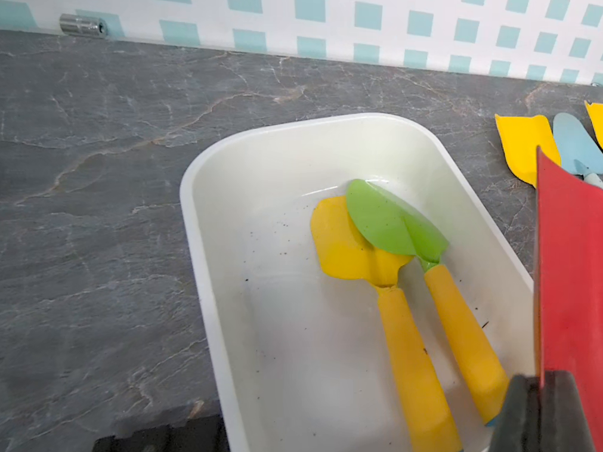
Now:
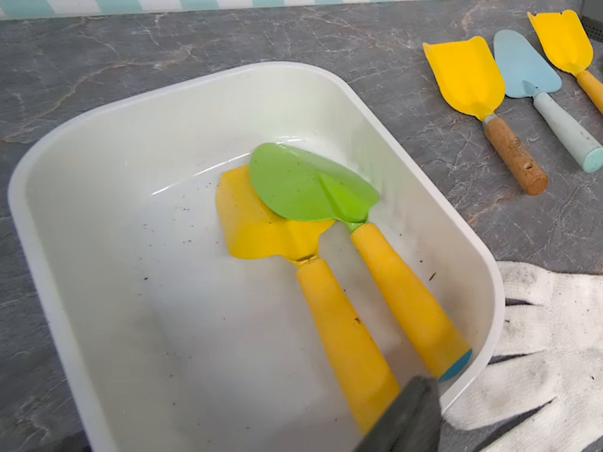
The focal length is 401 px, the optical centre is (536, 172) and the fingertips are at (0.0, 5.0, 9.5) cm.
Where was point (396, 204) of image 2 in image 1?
[461, 252]
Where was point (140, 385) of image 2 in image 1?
[243, 373]
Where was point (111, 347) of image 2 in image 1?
[231, 334]
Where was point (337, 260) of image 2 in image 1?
[411, 293]
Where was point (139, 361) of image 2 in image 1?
[240, 352]
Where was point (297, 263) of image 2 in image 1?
[379, 289]
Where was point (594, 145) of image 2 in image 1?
out of view
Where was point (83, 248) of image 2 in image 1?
[216, 244]
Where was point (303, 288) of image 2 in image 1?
[381, 313]
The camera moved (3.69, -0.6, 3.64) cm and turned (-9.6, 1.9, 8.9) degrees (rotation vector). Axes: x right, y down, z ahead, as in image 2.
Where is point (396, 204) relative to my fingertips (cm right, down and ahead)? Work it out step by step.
Same point in image 1: (461, 252)
Lens distortion: small
Corrected for the turn = (461, 252) rotated by (9.6, -1.9, -8.9) degrees = (457, 196)
Shift in x = 457 - 396 = 61 px
Pixels from centre = 457 - 536 = -79 px
Depth = (focal length · move right - pixels from centre · move ahead) / shift = (401 · 3.69 - (-79) · 3.64) / 61 = (1479.69 - (-287.56)) / 61 = 1767.25 / 61 = 29.0 cm
Right of the camera ≈ -10.1 cm
Down from the camera ≈ 2.1 cm
Offset = (right, down, depth) - fingertips = (-10.1, 2.1, 29.0) - (0.0, 5.0, 9.5) = (-10.1, -2.9, 19.5) cm
Would the fingertips close on that exact spot? no
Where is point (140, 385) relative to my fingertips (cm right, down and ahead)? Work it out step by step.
Same point in image 1: (243, 373)
Lens distortion: small
Corrected for the turn = (243, 373) rotated by (9.6, -1.9, -8.9) degrees = (273, 339)
Shift in x = 273 - 140 = 133 px
Pixels from centre = 273 - 536 = -263 px
Depth = (focal length · move right - pixels from centre · move ahead) / shift = (401 · 3.69 - (-263) · 3.64) / 133 = (1479.69 - (-957.32)) / 133 = 2437.01 / 133 = 18.3 cm
Right of the camera ≈ -18.2 cm
Down from the camera ≈ 9.2 cm
Offset = (right, down, depth) - fingertips = (-18.2, 9.2, 18.3) - (0.0, 5.0, 9.5) = (-18.2, 4.2, 8.8) cm
Would the fingertips close on that exact spot? no
